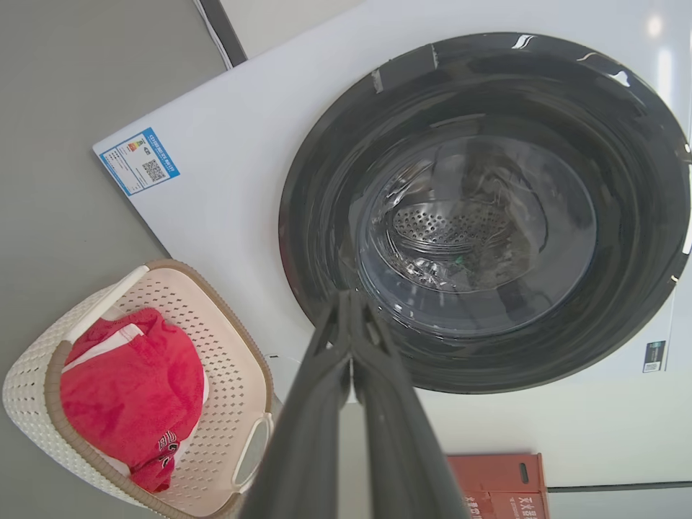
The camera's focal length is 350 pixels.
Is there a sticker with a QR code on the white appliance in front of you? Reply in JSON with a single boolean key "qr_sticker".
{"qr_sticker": true}
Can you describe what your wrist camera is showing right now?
A white front-loading washing machine with a large dark round door fills much of the view, and its perforated metal drum shows through the glass. To the left is a cream laundry basket with red fabric in it, and a red box with white lettering is at the bottom edge. Your dark gripper reaches in from the bottom of the view.
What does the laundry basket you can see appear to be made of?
Perforated plastic
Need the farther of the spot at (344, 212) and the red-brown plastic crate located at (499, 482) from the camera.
The red-brown plastic crate located at (499, 482)
